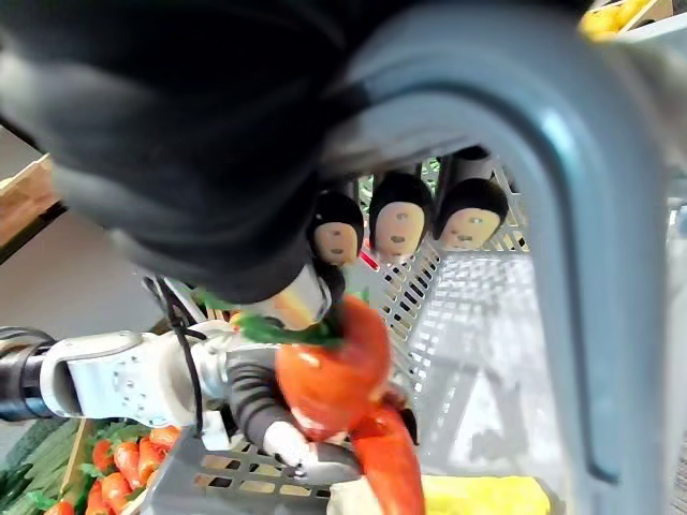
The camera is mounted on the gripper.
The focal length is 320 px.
Is the point at (235, 208) nearer the camera than the point at (451, 392) is? True or false?

true

What's the distance between the basket handle at (580, 279) and the point at (583, 411)?

About 2.7 cm.

What depth does the camera see the point at (135, 76) at?

Roughly 4.6 cm from the viewpoint.

Could you tell me how far apart the point at (653, 483) and the point at (462, 203) really are?

Straight line: 7.4 cm.

Any idea how far the point at (135, 76) is from the point at (406, 123)?

It's about 4.4 cm.

